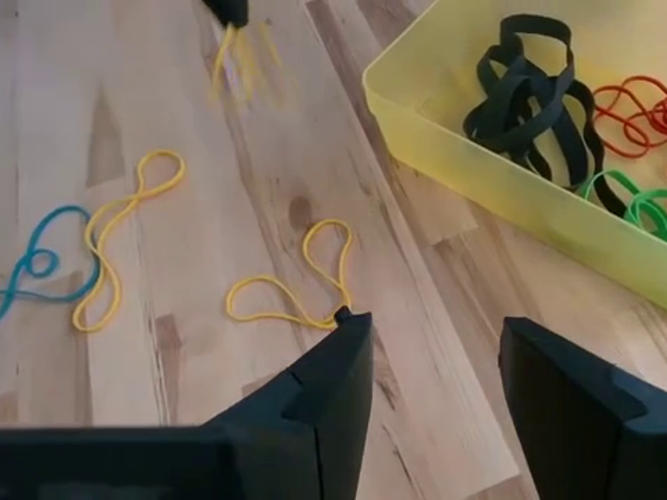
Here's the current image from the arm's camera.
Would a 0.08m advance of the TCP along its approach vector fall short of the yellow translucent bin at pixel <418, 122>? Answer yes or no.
yes
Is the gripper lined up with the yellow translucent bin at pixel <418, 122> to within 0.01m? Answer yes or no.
no
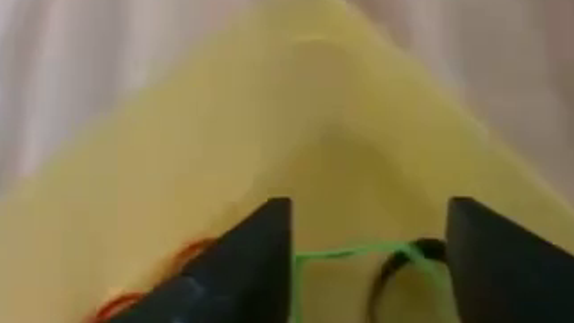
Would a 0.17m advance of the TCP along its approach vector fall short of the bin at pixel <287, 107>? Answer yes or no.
no
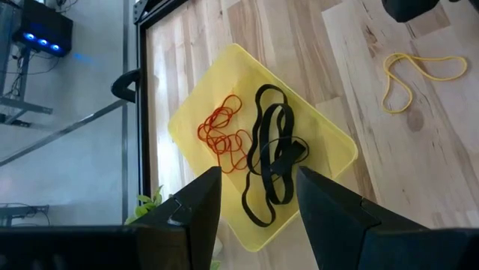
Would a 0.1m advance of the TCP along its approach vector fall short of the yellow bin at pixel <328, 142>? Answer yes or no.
yes
